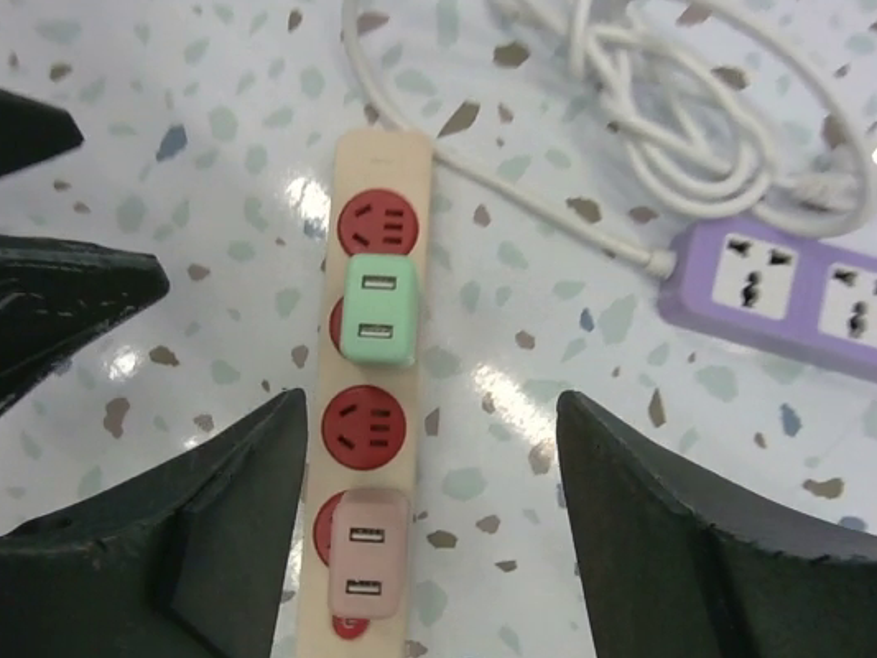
Operator: If the photo were a map with north at the top, would the green plug at pixel (382, 308) be south of the pink plug at pixel (359, 556)?
Robot: no
Operator: With the camera turned upside down around its lens axis, which side of the pink plug at pixel (359, 556) would the purple power strip at pixel (818, 288) be on, left or right?
Robot: left
Operator: Suppose a calibration error shifted a marker from the green plug at pixel (382, 308) to the purple power strip at pixel (818, 288). In which direction is the shift, right or left?
Robot: right
